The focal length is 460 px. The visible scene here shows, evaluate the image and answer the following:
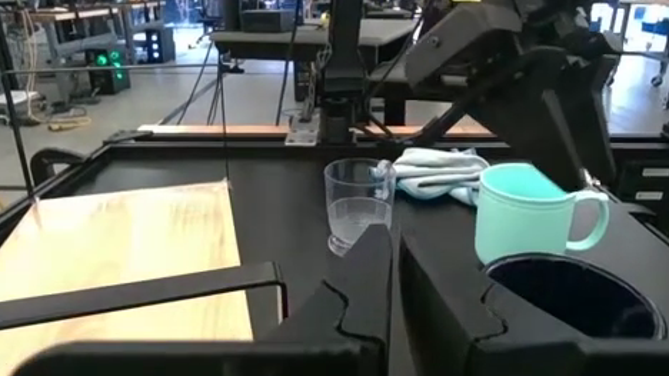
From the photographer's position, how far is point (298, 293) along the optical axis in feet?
1.357

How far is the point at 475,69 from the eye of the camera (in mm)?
242

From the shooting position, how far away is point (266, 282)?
13.2 cm

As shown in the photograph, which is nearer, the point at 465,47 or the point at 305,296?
the point at 465,47

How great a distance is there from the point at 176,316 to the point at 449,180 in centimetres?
38.2

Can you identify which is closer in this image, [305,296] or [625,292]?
[625,292]

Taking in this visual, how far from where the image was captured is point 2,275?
1.191 feet

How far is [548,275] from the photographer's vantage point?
1.011ft

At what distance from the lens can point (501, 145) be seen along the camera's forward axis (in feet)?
2.470

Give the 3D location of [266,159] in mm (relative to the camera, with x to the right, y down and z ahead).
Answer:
(-103, -44, 707)

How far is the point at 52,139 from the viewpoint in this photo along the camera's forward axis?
3148 millimetres

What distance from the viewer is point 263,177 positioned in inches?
25.35

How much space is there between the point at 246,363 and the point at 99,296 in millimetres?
105

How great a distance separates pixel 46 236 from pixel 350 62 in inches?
18.06

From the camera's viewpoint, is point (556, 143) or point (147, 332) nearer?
point (556, 143)

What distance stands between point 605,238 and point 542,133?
32.5 cm

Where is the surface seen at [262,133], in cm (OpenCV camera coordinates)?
(-12.4, -9.4, 80.2)
